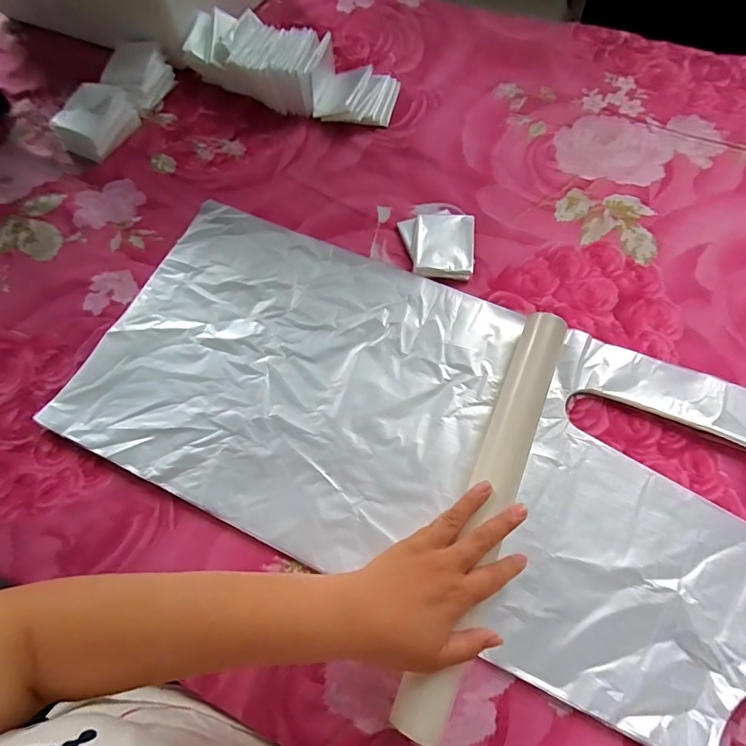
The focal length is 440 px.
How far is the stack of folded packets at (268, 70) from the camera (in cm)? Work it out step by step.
Edges: (190, 30), (334, 74)
Physical size ≈ 20.7 cm
Size in pixels = sqrt((334 - 190)^2 + (74 - 30)^2) = 151 px
Distance = focal length * physical size / size in pixels = 440 * 20.7 / 151 = 60.3 cm
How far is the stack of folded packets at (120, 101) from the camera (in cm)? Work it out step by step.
Edges: (159, 47), (64, 147)
Physical size ≈ 18.1 cm
Size in pixels = sqrt((159 - 64)^2 + (147 - 47)^2) = 138 px
Distance = focal length * physical size / size in pixels = 440 * 18.1 / 138 = 57.7 cm
